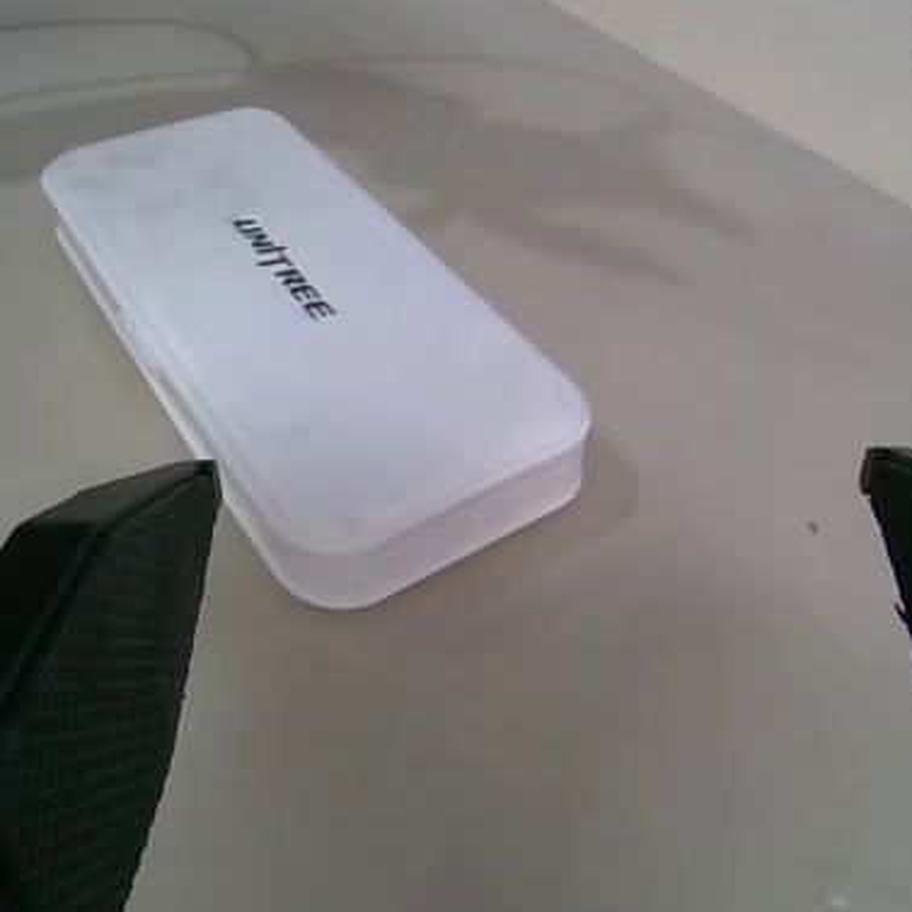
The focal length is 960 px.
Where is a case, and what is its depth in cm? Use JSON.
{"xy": [318, 349], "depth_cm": 25.4}
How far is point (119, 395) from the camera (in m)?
0.275
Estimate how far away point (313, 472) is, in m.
0.224
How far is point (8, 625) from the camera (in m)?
0.065
